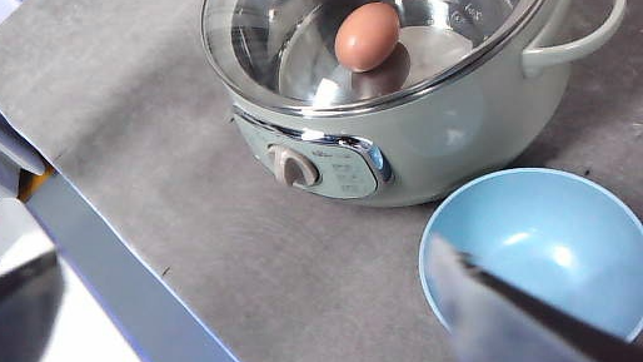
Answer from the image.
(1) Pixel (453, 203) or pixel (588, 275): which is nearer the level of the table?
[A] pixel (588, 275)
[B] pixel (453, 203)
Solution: A
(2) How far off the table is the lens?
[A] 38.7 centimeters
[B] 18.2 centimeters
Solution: A
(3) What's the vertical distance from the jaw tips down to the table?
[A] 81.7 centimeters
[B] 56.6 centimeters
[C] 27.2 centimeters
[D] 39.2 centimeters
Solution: C
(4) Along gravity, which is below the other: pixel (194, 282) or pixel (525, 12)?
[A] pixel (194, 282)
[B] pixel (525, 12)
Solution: A
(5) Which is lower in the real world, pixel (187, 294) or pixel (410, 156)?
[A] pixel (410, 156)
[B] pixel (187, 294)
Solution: B
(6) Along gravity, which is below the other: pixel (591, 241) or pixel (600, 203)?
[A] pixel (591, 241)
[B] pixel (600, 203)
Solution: A
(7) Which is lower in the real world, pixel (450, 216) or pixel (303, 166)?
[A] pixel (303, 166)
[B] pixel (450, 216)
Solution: B
